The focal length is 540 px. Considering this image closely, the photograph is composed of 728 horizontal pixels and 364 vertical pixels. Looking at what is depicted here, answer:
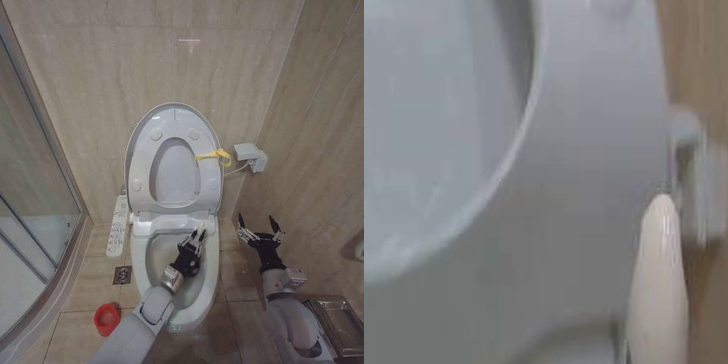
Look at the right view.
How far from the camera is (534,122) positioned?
288mm

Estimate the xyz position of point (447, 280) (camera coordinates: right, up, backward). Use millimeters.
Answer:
(-46, -35, -258)

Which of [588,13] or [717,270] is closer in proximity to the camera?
[588,13]

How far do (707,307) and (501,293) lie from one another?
1.682ft

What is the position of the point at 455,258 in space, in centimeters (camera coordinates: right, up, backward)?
(-4.2, -2.7, -26.0)

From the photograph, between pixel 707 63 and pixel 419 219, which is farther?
pixel 707 63

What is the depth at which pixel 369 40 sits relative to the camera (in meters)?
0.346

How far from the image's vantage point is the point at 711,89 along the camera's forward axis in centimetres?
70.5

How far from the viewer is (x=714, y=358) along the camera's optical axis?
700mm

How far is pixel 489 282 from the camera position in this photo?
26.4 cm

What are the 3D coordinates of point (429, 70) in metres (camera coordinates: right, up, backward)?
(-0.072, 0.051, -0.357)

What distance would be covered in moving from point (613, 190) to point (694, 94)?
0.471 metres

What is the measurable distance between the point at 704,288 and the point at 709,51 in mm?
242

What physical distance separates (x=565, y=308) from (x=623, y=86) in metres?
0.105

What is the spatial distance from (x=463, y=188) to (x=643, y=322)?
187 mm

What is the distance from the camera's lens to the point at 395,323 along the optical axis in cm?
25.0

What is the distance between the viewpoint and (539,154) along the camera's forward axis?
28.5cm

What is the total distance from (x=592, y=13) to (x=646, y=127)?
58mm

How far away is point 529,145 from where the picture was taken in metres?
0.284

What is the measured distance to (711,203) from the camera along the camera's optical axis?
2.175 ft
